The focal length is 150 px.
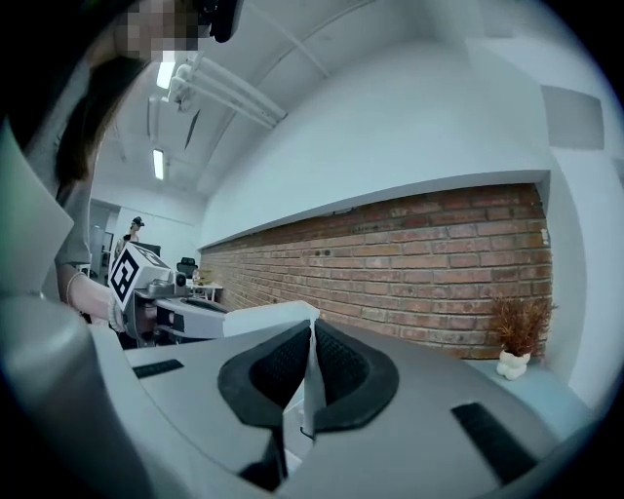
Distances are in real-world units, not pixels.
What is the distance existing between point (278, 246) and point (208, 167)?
3.237 metres

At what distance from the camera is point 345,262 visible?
0.760 m

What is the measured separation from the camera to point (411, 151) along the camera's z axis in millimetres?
482

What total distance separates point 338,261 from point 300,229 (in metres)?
0.391

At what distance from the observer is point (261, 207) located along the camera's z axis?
1.204 metres

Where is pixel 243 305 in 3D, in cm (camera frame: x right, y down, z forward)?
(-75.4, 60.2, 140.9)

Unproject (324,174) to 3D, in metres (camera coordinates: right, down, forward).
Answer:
(0.054, -0.417, 0.781)

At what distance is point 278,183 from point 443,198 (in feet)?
3.521

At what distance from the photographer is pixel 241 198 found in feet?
5.315

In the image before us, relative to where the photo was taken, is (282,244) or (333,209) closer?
(333,209)

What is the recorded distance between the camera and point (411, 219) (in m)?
0.578

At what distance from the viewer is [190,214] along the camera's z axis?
339.5 centimetres

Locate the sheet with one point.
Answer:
(309, 382)

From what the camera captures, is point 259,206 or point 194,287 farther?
point 194,287

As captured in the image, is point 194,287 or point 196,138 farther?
point 196,138

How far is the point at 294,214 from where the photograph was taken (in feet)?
2.971

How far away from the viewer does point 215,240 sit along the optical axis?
6.833 feet

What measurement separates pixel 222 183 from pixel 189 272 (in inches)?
80.85
